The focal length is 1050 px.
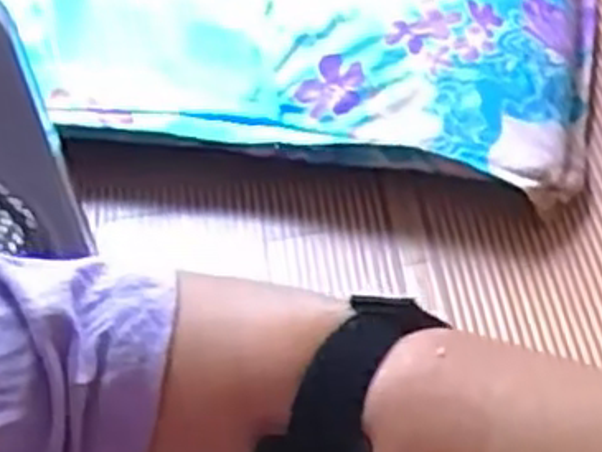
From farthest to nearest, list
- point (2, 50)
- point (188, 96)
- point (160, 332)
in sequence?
point (188, 96) → point (2, 50) → point (160, 332)

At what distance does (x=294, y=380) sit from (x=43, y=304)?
0.070 metres

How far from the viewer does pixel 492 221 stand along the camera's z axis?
3.039ft

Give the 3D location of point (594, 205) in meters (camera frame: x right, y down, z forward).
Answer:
(0.269, -0.019, 0.950)

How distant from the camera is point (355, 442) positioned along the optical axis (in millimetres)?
273

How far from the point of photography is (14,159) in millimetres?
684

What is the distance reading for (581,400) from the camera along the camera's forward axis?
0.862 feet

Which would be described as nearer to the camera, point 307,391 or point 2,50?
point 307,391

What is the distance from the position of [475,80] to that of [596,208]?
162mm

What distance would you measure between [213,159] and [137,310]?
26.92 inches

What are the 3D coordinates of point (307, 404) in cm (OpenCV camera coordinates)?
(0.2, 4.7, 28.3)

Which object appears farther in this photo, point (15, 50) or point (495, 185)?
point (495, 185)

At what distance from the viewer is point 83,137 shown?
994 millimetres

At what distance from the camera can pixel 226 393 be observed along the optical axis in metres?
0.285

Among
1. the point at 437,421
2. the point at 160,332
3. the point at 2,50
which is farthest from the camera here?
the point at 2,50

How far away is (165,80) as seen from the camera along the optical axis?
1.084 meters

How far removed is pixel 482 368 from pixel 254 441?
6.5 cm

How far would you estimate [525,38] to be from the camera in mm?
973

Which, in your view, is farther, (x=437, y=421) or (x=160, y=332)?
(x=160, y=332)

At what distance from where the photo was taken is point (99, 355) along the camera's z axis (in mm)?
294

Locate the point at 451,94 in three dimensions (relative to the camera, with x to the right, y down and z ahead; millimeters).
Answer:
(137, -120, 951)

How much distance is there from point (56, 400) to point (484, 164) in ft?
2.241

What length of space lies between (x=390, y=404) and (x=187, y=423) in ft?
0.189
